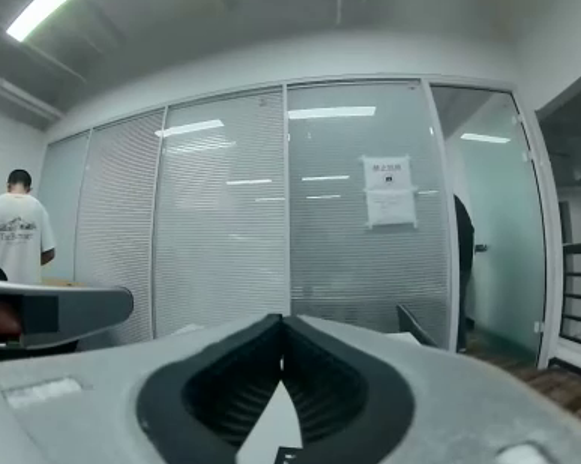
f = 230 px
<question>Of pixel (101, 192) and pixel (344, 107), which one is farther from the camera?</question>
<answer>Pixel (101, 192)</answer>
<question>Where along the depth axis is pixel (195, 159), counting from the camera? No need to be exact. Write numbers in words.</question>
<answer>One hundred seventy centimetres</answer>
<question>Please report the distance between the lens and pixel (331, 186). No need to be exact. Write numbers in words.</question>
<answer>One hundred fifty-four centimetres</answer>
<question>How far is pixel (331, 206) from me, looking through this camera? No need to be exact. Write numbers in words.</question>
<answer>One hundred fifty-four centimetres</answer>
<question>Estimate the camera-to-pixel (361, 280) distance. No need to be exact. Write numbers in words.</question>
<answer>One hundred forty-nine centimetres</answer>
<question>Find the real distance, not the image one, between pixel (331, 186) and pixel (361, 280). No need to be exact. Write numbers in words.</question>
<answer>Sixty-six centimetres</answer>
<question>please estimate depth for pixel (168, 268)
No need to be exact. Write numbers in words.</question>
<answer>One hundred sixty-nine centimetres</answer>
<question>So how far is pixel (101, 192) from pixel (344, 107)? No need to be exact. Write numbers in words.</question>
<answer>Two hundred forty-two centimetres</answer>
